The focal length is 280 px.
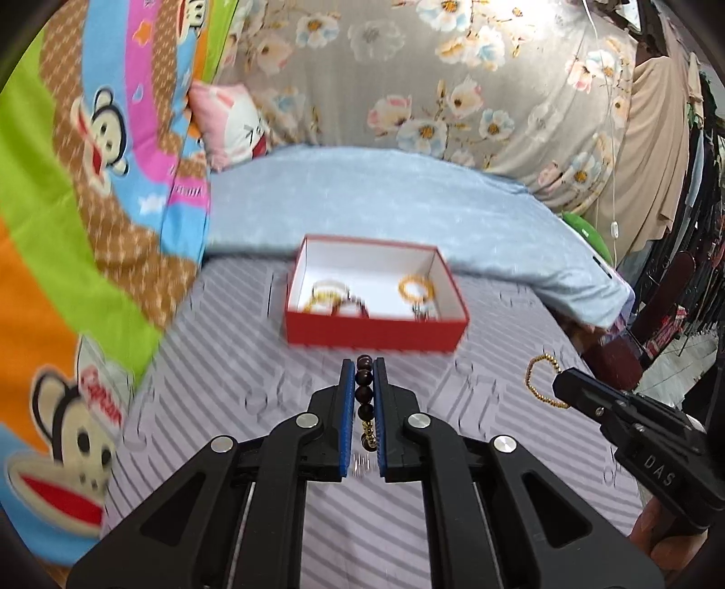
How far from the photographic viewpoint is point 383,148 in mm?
1106

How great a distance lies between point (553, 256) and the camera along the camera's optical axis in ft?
2.085

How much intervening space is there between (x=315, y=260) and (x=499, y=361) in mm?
338

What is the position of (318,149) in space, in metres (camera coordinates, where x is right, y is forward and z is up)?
(-0.181, 1.035, 0.600)

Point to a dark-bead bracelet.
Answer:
(365, 392)

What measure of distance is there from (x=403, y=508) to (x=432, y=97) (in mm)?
1250

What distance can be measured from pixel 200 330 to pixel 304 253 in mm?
200

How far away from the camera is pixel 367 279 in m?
0.476

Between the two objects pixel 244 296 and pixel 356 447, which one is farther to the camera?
pixel 244 296

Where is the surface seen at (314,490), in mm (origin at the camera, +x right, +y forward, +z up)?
(-45, 212, -184)

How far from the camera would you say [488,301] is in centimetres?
47.0

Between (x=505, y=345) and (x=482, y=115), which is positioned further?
(x=482, y=115)

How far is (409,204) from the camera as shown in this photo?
2.318 feet

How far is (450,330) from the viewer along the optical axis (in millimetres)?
336

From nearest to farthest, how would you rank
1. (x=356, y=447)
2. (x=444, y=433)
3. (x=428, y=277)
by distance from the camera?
(x=444, y=433) < (x=356, y=447) < (x=428, y=277)

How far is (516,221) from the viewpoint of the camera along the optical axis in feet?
2.599

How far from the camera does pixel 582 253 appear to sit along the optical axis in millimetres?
734

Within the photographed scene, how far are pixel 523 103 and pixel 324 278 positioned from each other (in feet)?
3.858
